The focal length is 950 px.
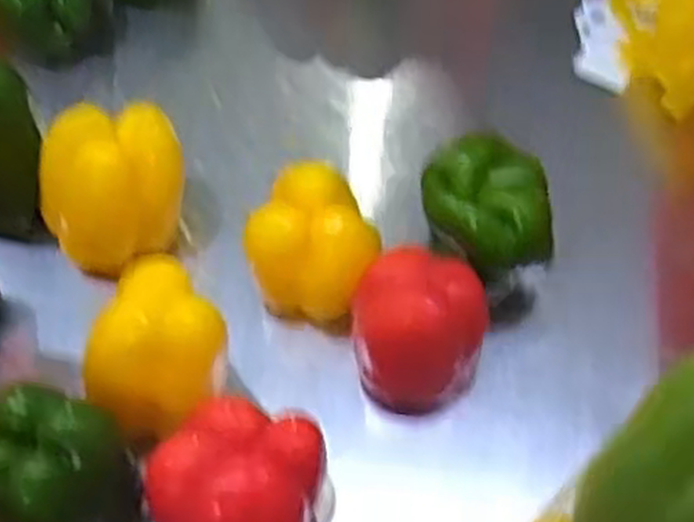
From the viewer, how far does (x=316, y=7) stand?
0.936 metres

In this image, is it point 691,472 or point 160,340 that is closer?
point 691,472

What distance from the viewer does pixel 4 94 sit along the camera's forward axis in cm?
60.8

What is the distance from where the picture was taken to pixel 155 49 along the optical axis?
81.7 cm

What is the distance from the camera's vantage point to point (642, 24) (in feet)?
2.449

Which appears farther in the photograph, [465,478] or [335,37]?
[335,37]

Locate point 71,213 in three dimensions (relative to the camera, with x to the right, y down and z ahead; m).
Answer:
(-0.171, -0.029, 0.610)

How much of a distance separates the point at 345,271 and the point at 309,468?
0.130 m

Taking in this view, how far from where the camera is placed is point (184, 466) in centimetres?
49.2

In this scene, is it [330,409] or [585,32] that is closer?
[330,409]

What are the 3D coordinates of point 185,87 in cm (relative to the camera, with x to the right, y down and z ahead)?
(-12.9, -13.9, 79.2)

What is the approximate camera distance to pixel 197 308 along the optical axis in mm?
514

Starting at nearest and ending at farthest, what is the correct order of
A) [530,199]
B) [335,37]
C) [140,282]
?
1. [140,282]
2. [530,199]
3. [335,37]

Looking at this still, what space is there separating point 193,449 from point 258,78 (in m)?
0.384

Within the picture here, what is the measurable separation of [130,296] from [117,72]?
0.356 meters

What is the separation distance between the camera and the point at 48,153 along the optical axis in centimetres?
60.3

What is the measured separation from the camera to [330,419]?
23.35 inches

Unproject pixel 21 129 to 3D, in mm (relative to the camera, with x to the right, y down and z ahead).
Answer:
(-202, -81, 617)

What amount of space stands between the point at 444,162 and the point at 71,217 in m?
0.235

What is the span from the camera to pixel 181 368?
0.517 m

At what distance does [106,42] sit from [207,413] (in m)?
0.417

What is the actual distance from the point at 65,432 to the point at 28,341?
0.218m

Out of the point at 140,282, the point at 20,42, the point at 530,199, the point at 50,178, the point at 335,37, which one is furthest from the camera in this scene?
the point at 335,37
